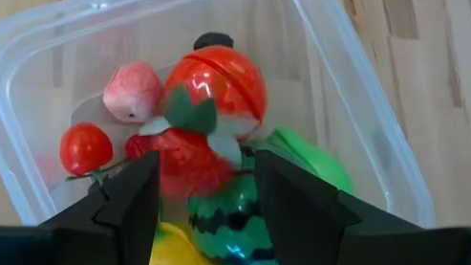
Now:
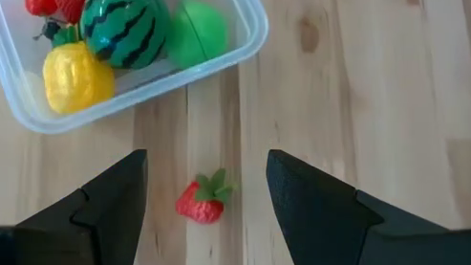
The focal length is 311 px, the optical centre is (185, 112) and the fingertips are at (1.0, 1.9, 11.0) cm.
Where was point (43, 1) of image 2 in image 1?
[94, 154]
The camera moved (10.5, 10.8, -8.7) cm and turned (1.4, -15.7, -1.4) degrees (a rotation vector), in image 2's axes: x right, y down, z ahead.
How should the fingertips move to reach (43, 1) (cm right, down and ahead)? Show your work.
Same point in image 1: (94, 154)
Lens distortion: small
Corrected for the turn = (94, 154) rotated by (-1.4, 15.7, 1.4) degrees = (180, 159)
Disparity in y = 159 - 1 = 158 px
Pixels from centre = 159 - 112 = 47 px
Depth = (focal length * move down - pixels from centre * move ahead) / disparity = (311 * 10.8 - 47 * (-8.7)) / 158 = (3358.8 - (-408.9)) / 158 = 3767.7 / 158 = 23.8 cm
Right of the camera ~ -11.1 cm
Down from the camera ~ -8.6 cm
Offset = (right, down, depth) - fingertips = (-11.1, -8.6, 23.8) - (1.0, 1.9, 11.0) = (-12.1, -10.5, 12.8) cm
If I closed now, would that point be between the fingertips? no
